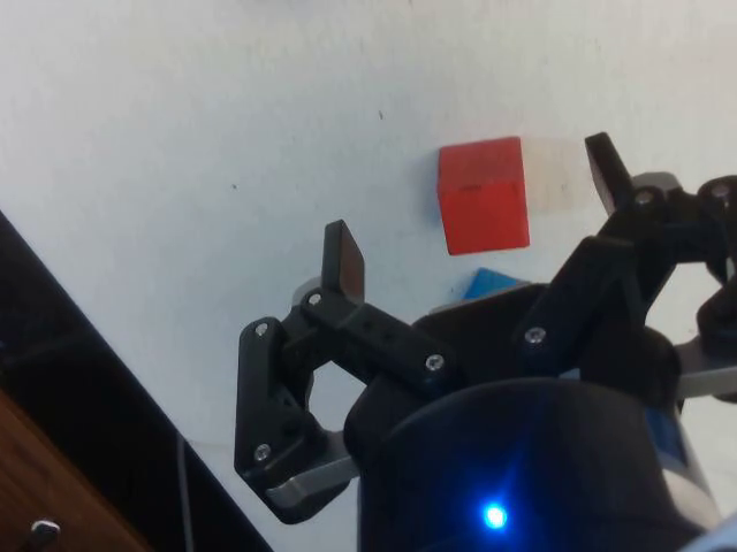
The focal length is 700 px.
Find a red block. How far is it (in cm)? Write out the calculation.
Pixel: (479, 173)
Edge pixels: (476, 143), (488, 249)
Span in pixels = sqrt((488 - 476)^2 + (249 - 143)^2) = 107 px
Actual span ≈ 6.5 cm
Distance from the camera = focal length * actual span / span in pixels = 700 * 6.5 / 107 = 42.5 cm
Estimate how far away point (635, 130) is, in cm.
41.1
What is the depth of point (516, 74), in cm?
39.6
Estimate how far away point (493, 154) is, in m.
0.410
